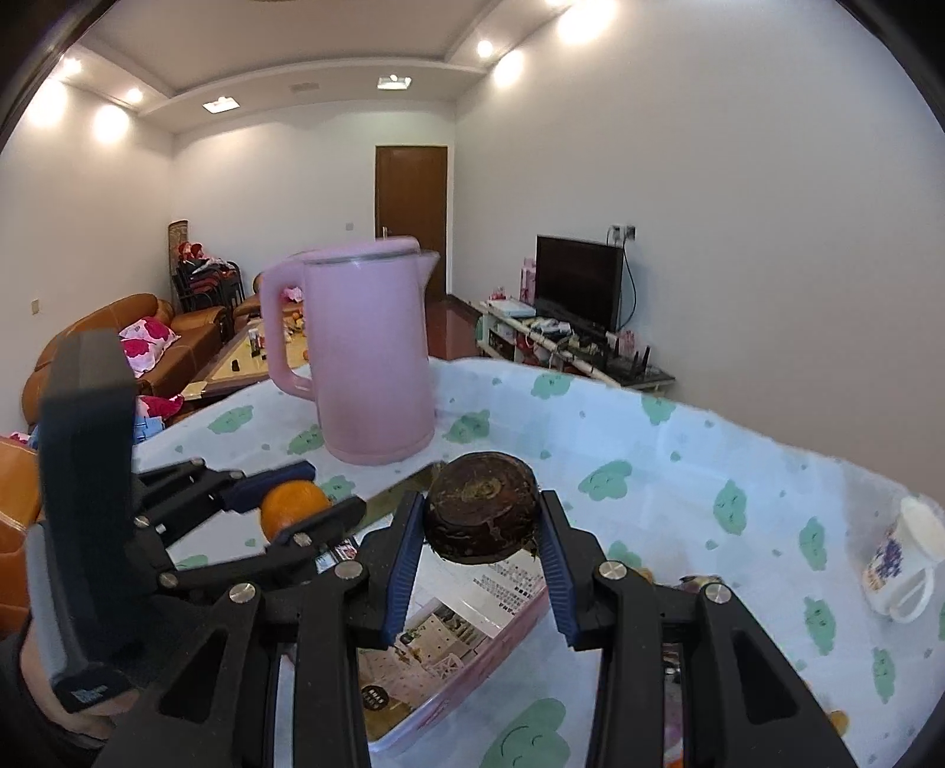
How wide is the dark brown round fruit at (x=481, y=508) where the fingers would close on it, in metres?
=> 0.035 m
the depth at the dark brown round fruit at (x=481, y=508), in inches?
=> 4.1 in
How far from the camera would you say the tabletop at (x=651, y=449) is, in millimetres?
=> 367 mm
